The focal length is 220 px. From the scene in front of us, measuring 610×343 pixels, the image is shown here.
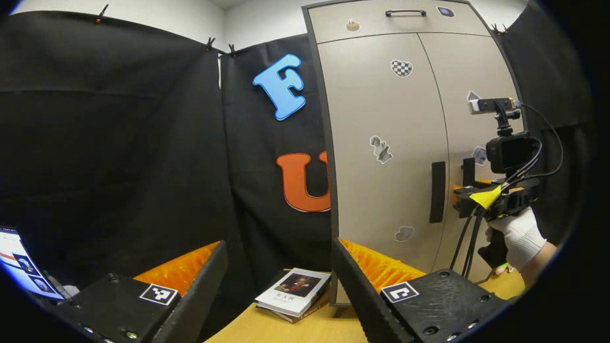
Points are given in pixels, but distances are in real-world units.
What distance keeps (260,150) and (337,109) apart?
0.633 meters

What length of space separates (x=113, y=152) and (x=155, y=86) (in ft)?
1.074

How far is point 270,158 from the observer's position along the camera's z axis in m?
0.979

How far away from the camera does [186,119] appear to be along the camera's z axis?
74.6cm

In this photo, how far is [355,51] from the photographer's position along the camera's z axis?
377mm

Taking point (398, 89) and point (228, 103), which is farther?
point (228, 103)

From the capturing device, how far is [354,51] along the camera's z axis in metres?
0.378

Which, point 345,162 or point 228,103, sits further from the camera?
point 228,103

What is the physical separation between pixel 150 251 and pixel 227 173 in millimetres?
578

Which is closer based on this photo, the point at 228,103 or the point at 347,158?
the point at 347,158

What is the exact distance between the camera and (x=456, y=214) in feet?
1.255

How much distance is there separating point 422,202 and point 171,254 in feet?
2.832

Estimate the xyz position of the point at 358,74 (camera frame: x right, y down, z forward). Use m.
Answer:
(0.117, -0.224, 0.387)

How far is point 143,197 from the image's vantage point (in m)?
0.581

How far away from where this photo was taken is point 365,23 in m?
0.357

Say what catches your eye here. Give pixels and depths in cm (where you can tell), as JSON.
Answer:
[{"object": "wooden table", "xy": [285, 340]}, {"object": "pale grey shoe cabinet", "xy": [384, 109], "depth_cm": 38.7}, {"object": "handle", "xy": [405, 12], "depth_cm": 32.4}, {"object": "book", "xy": [295, 293], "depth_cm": 64.8}, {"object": "lit screen", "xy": [17, 257]}]

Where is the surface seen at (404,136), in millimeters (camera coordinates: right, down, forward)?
(202, -75, 386)

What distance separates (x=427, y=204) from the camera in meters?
0.395
